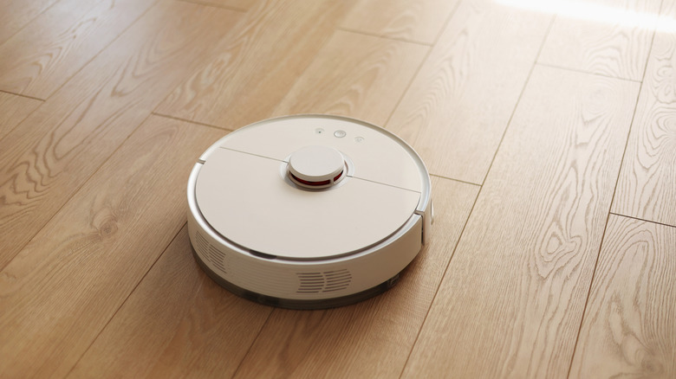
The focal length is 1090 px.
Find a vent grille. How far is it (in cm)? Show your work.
Pixel: (323, 281)
Endpoints: (300, 284), (351, 278)
Apparent size = √((351 − 300)² + (284 − 278)²) = 51 px
Physical size ≈ 7.1 cm
Distance from the camera = focal length × physical size / apparent size = 1090 × 7.1 / 51 = 151.7 cm
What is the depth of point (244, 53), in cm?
207.0
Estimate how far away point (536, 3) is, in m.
2.209
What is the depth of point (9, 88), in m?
1.985
